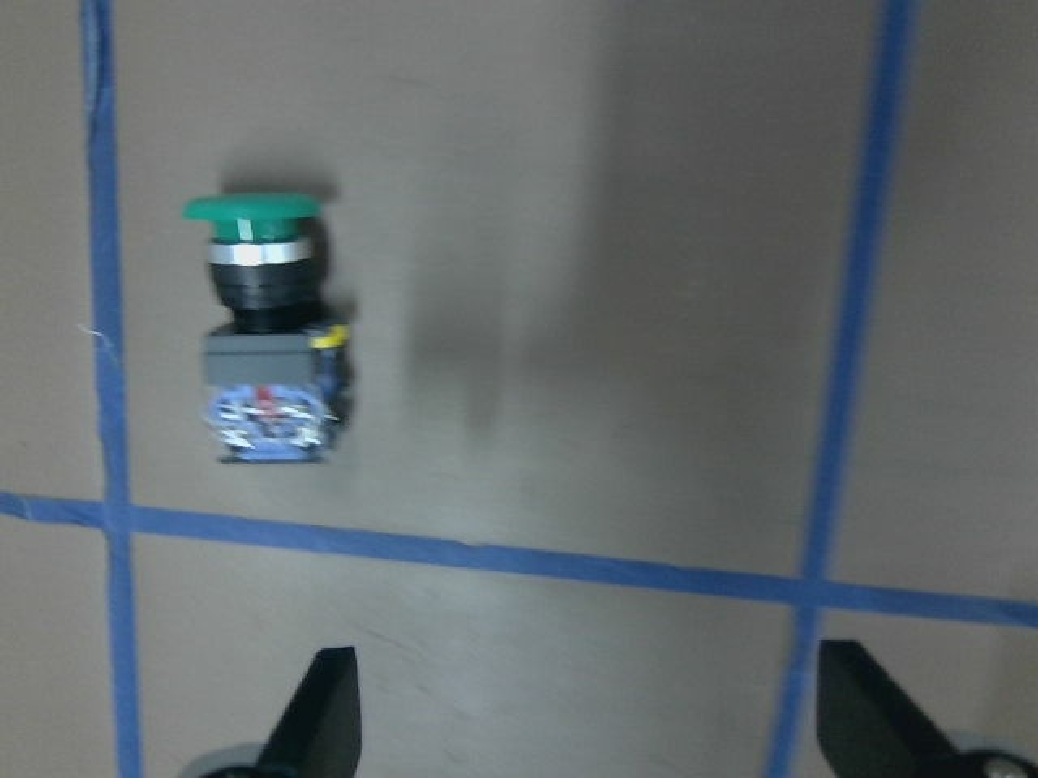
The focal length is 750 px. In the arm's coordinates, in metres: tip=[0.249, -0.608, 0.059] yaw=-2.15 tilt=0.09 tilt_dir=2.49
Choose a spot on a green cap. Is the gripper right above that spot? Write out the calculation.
Green cap: pixel (265, 218)
Going straight down, the gripper lands at: (565, 520)
Offset right in the image ~ -0.083 m
Offset up in the image ~ 0.095 m
Image right, in the arm's axes = (cos(yaw), sin(yaw)) = (cos(-2.15), sin(-2.15)) = (-0.547, -0.837)
Image up, in the arm's axes = (-sin(yaw), cos(yaw)) = (0.837, -0.547)
Move = offset right * image right + offset up * image up = -0.083 * (-0.547, -0.837) + 0.095 * (0.837, -0.547) = (0.125, 0.018) m
New position = tip + move = (0.249, -0.608) + (0.125, 0.018) = (0.374, -0.590) m
Distance to move = sqrt(0.125**2 + 0.018**2) = 0.126 m
Lined up (within 0.02 m)? 0.126 >= 0.02, so no
